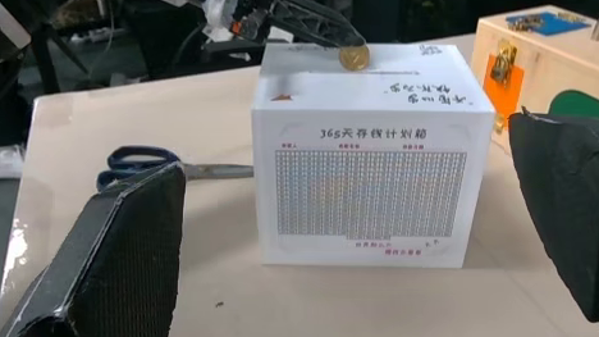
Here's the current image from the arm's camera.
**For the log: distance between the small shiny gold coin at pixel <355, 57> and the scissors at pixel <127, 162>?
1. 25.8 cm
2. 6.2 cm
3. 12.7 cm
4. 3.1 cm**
1

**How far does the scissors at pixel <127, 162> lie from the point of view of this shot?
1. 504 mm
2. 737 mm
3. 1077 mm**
1

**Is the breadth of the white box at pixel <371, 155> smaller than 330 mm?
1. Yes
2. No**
1

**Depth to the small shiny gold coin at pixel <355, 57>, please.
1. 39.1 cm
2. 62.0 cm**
1

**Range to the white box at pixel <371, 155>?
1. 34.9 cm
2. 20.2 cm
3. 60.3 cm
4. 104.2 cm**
1

